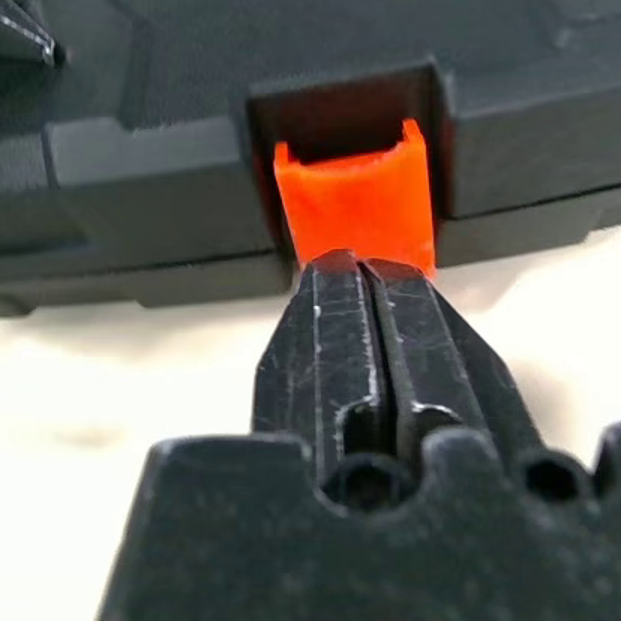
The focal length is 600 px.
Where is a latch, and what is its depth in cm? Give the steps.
Pixel: (354, 201)
Opposite edges: (286, 213), (430, 197)
Size in pixels = sqrt((430 - 286)^2 + (213 - 197)^2) = 145 px
Actual size ≈ 2.8 cm
Depth = focal length * actual size / size in pixels = 600 * 2.8 / 145 = 11.6 cm
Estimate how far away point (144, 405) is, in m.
0.154
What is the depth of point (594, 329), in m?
0.145
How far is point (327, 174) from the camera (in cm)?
10.6
